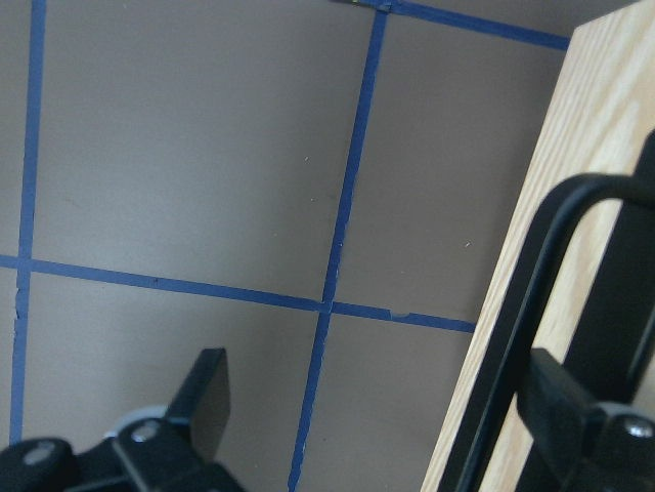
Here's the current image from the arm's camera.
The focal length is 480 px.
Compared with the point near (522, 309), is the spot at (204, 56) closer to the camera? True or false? false
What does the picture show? It shows a grey surface crossed by blue lines, with dark gripper parts along the bottom edge and a light wood-grain piece with a curved black bar or tube on the right.
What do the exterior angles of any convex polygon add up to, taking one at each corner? They always add up to 360 degrees.
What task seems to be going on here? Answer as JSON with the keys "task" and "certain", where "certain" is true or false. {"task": "The gripper seems to be near or reaching for the black bar or tube on the wooden piece, but the exact task isn't clear.", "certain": false}
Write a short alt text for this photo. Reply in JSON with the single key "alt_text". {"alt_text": "Wrist-camera view of a grey surface marked with a grid of blue lines, with black gripper parts at the bottom and a pale wooden piece with black parts on the right."}
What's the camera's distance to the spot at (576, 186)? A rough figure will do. 5 in
